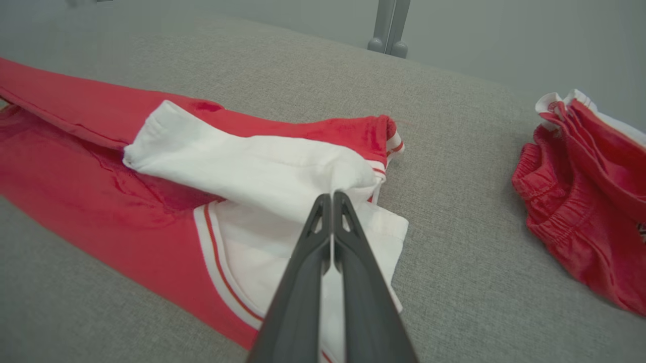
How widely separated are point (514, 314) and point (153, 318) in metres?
0.239

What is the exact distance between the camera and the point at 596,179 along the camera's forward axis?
15.6cm

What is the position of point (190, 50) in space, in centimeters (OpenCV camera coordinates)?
(-18.1, -18.1, 33.7)

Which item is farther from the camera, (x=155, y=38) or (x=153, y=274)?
(x=155, y=38)

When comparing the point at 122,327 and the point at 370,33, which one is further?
the point at 370,33

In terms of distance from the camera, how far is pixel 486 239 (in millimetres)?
185

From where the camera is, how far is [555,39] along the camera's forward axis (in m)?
0.421

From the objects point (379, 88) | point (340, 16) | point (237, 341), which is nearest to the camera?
point (237, 341)

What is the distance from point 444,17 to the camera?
0.477 meters

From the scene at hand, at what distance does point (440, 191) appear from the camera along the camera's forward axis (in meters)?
0.207

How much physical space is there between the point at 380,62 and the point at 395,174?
17.9 cm

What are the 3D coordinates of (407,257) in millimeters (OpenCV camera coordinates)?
(61, 55, 177)

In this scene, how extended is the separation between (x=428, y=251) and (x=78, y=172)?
0.288m

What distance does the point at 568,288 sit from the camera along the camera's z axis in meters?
0.167

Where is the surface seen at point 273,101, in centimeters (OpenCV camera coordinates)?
(-5.2, -8.7, 26.9)

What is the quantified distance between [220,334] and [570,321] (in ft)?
0.758

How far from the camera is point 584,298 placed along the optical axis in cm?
16.3

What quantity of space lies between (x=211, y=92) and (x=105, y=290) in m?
0.211

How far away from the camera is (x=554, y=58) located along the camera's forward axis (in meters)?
0.440

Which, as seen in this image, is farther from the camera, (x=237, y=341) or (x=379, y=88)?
(x=379, y=88)

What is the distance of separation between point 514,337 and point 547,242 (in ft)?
0.237

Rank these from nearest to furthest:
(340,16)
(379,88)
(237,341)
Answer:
(237,341) → (379,88) → (340,16)

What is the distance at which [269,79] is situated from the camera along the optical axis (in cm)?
29.3
